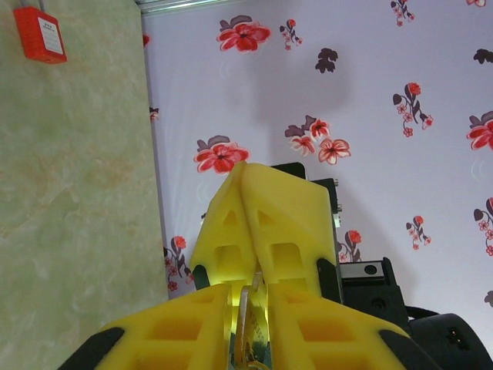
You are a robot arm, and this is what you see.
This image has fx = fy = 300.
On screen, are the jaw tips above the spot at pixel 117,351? Yes.
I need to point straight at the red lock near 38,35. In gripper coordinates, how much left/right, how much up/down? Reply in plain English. The sideways and vertical offset from the gripper's axis to the red lock near 38,35 is 21.5 centimetres to the left and 5.7 centimetres up.
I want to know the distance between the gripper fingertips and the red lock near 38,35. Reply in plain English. The red lock near 38,35 sits 34.4 centimetres from the gripper's fingertips.
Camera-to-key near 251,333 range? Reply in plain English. In camera coordinates, the key near 251,333 has a depth of 9.5 centimetres.
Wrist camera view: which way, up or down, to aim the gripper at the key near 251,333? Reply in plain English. In the wrist camera image, pointing straight at the key near 251,333 requires the gripper to move down.
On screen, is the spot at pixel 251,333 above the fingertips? No.
